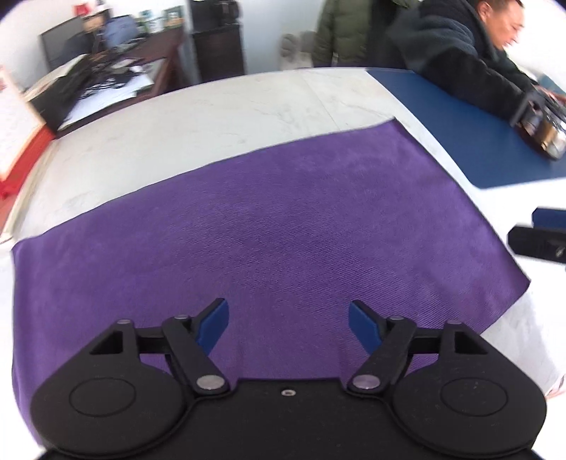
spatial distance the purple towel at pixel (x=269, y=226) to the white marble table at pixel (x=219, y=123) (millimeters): 222
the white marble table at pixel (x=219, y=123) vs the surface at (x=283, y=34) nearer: white marble table at pixel (x=219, y=123)
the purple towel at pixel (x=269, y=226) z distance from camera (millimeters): 274
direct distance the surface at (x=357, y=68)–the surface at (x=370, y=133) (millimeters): 292
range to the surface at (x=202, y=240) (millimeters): 266
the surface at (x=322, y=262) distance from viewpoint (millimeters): 251
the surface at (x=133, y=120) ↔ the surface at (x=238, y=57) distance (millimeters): 1363
